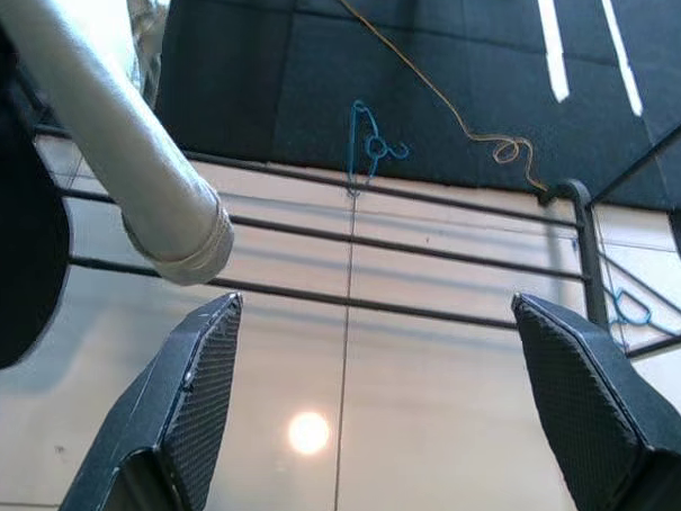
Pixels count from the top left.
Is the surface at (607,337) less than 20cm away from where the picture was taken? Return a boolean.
True
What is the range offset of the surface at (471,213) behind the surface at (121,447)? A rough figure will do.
89cm.
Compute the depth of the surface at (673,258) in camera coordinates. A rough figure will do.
102cm.
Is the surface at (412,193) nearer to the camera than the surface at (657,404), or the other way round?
The surface at (657,404).
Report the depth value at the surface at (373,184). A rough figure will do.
96cm.
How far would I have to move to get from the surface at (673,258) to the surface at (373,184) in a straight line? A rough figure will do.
72cm.
